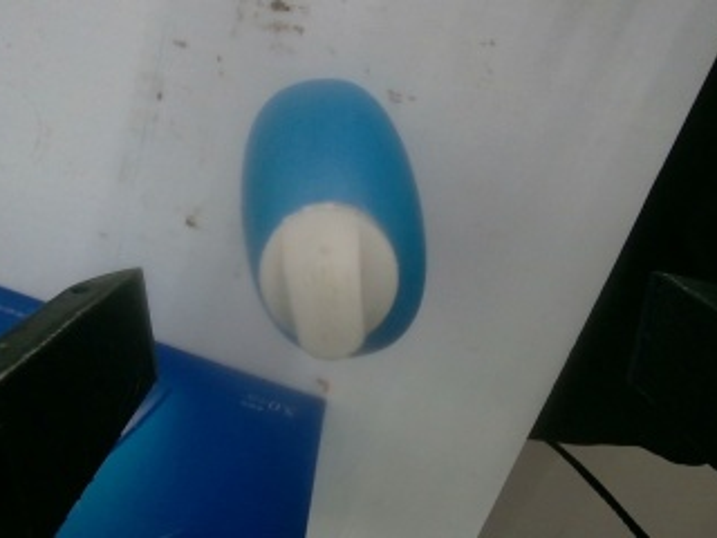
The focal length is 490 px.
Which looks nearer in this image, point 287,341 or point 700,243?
point 287,341

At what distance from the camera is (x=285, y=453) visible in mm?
267

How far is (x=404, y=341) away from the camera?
32.0cm

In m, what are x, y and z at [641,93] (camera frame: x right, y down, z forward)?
(0.161, -0.100, 0.281)

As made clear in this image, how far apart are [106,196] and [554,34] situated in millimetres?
280

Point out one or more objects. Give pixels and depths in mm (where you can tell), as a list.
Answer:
- white cap (330, 290): 120 mm
- bottle (334, 153)

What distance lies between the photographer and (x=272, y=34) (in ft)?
0.896

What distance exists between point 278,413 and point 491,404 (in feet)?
0.468

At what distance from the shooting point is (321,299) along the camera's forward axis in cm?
12.0

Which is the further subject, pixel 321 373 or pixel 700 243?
pixel 700 243

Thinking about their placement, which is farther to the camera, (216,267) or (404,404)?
(404,404)

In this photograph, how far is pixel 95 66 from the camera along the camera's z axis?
0.909 feet

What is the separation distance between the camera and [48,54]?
10.86 inches

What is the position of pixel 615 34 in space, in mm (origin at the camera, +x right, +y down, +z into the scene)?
(142, -130, 273)

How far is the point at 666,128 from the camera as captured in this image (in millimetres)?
285

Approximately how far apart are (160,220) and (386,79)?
0.531 ft

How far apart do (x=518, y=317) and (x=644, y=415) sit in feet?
0.767

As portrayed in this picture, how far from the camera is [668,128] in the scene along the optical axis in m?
0.285
